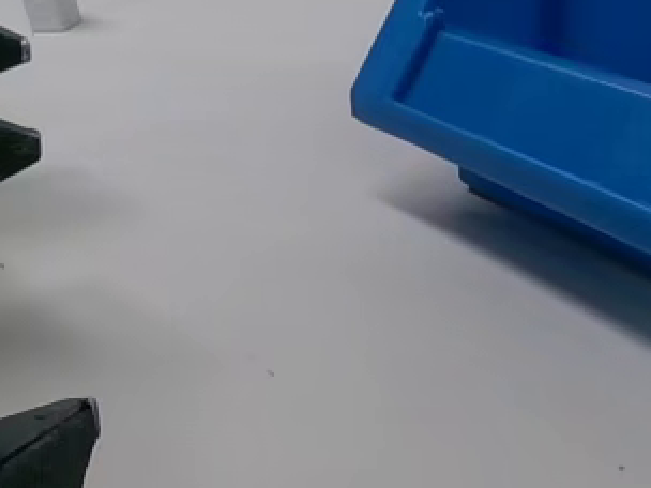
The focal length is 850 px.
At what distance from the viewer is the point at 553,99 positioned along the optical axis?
16.8cm

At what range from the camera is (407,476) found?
13.8cm

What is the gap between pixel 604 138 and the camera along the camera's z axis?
0.159 m

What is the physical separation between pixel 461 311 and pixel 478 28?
0.216 ft

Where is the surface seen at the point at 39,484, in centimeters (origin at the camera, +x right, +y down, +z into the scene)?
(-2.8, 2.4, 8.0)

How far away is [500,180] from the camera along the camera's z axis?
177 mm

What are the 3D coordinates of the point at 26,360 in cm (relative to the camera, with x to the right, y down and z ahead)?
(-6.4, 2.5, 17.8)

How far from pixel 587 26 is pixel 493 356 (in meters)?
0.094

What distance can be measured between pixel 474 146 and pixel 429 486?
7.5cm

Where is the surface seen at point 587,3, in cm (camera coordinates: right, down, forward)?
(6.2, -5.6, 21.0)

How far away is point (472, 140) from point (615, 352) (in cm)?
5.2

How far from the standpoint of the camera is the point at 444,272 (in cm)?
19.1

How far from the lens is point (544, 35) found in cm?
20.8

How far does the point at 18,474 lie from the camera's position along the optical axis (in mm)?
74

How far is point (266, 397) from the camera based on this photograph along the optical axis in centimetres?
15.9

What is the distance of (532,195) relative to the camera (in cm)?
17.1
